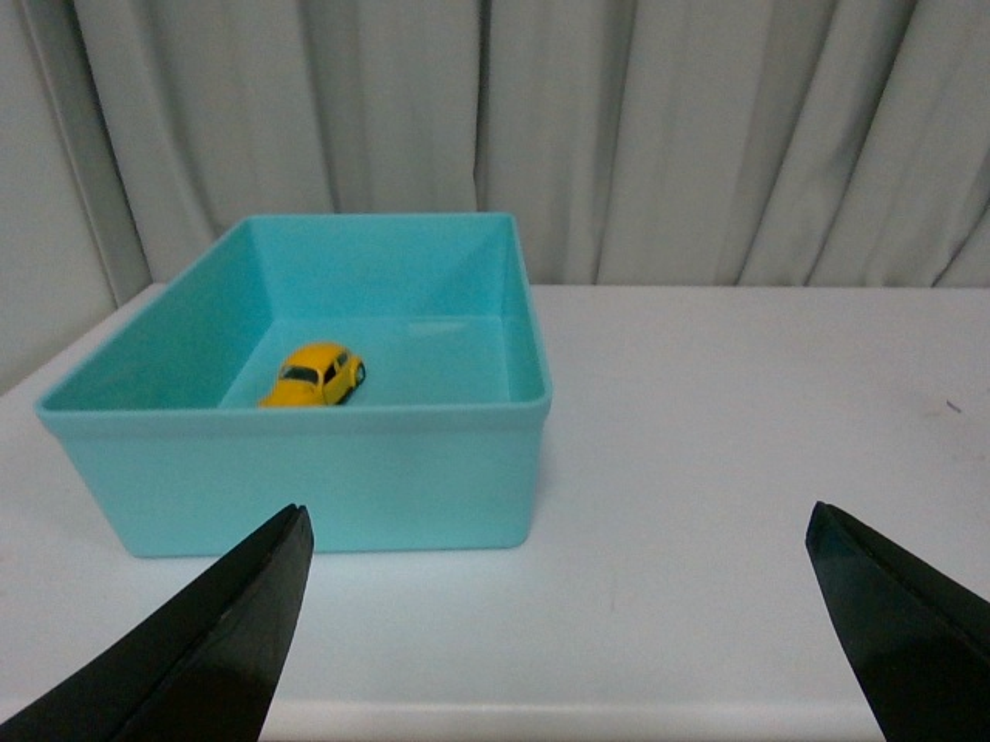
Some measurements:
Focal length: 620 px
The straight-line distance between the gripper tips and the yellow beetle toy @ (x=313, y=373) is 37 cm.
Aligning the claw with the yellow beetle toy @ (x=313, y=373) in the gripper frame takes 14 cm left and 15 cm down.
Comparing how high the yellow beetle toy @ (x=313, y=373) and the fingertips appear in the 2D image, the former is higher.
